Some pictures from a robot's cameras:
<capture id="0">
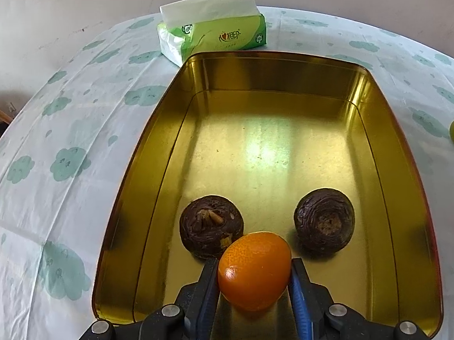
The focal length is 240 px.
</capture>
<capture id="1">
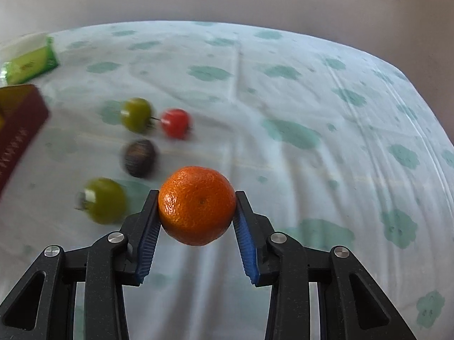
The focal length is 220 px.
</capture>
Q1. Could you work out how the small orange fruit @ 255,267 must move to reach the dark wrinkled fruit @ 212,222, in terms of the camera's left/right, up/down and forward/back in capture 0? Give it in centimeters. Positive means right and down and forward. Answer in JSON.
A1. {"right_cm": -2.5, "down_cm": -1.6, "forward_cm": 3.5}

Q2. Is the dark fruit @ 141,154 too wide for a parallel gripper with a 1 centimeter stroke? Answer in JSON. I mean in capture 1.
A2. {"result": true}

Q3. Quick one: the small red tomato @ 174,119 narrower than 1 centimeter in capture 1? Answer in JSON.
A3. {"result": false}

